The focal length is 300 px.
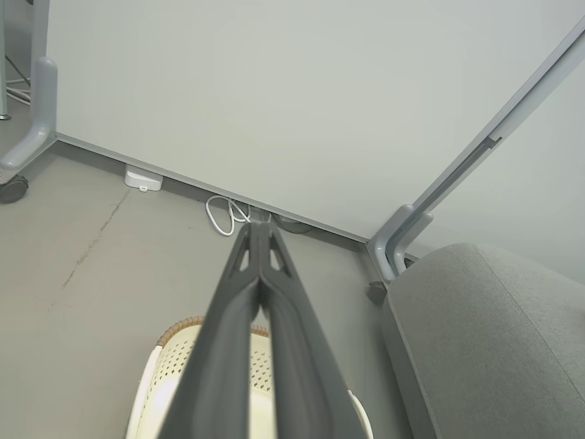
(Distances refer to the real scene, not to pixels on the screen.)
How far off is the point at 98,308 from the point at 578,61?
3.640 ft

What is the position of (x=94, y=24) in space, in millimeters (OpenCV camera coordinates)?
(-382, -379, 518)

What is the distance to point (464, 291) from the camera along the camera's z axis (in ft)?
1.874

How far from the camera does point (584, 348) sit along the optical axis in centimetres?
45.1

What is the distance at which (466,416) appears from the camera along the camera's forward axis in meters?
0.478

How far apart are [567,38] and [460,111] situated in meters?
0.242

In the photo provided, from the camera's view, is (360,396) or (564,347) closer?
(564,347)

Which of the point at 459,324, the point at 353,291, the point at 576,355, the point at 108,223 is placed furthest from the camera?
the point at 353,291

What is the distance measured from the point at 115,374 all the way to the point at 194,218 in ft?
1.359

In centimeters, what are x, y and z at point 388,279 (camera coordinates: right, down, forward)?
(27.6, 17.3, 88.2)

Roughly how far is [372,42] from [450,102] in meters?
0.240

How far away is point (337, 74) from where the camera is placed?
63.1 cm

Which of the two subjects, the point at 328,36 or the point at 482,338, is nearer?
the point at 482,338

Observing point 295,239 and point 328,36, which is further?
point 295,239

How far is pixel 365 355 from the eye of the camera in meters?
0.727

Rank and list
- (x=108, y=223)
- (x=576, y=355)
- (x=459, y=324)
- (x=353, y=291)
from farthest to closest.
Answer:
(x=353, y=291), (x=108, y=223), (x=459, y=324), (x=576, y=355)

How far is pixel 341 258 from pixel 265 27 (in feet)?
2.231

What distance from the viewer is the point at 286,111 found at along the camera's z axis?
2.206 ft

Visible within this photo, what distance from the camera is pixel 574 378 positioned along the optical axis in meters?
0.411

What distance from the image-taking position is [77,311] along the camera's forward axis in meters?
0.479

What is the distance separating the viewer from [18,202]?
558 mm

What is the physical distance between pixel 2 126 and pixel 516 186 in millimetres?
1408

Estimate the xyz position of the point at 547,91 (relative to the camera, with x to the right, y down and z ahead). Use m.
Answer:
(0.589, -0.295, 0.695)
